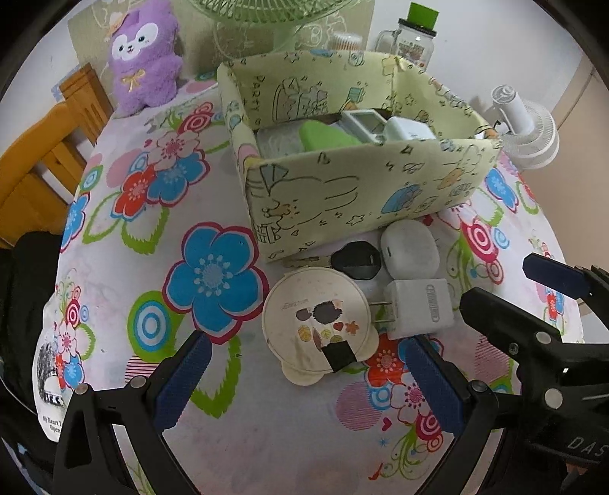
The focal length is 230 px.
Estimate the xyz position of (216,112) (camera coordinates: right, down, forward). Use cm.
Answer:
(-12.0, -20.2, 24.3)

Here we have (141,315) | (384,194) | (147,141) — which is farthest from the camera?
(147,141)

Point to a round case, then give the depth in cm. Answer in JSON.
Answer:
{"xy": [316, 320], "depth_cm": 15.1}

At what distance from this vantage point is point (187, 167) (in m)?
0.204

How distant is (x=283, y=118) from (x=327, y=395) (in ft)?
0.806

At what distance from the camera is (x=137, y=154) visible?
21.3 centimetres

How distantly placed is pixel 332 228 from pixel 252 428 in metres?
0.146

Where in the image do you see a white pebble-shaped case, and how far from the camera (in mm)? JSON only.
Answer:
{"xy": [409, 249], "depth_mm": 162}

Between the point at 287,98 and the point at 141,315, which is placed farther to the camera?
the point at 287,98

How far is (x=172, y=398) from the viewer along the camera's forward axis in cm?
6.5

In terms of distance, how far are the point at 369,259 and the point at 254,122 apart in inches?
6.66

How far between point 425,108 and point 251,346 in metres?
0.263

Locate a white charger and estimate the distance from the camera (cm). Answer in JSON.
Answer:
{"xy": [419, 308], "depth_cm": 14.1}

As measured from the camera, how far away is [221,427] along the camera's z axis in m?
0.126

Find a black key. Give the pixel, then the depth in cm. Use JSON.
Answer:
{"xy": [356, 261], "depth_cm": 17.3}

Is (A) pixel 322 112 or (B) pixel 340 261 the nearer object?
(B) pixel 340 261

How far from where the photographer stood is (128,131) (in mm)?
235

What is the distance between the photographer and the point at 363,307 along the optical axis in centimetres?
15.6

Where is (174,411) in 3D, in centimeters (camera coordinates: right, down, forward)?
(-4.9, 5.3, 6.3)

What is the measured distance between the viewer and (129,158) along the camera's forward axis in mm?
212

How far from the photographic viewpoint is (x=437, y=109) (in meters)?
0.159
